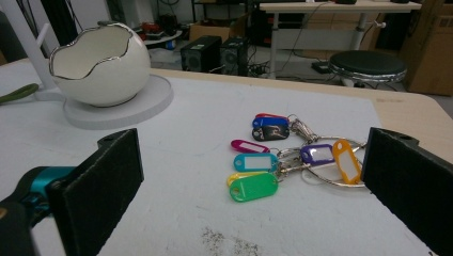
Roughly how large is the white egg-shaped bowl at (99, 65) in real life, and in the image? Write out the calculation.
Physical size: about 12.4 cm
Edge pixels: (60, 88), (144, 46)
Apparent size = sqrt((144 - 60)^2 + (88 - 46)^2) = 94 px
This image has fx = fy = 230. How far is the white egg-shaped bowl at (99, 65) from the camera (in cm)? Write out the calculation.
Distance from the camera = focal length * physical size / apparent size = 230 * 12.4 / 94 = 30.3 cm
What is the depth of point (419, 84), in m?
1.706
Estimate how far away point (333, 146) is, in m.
0.225
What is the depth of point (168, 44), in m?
2.820
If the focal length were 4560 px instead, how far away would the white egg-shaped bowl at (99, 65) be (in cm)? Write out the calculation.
Distance from the camera = focal length * physical size / apparent size = 4560 * 12.4 / 94 = 601.5 cm
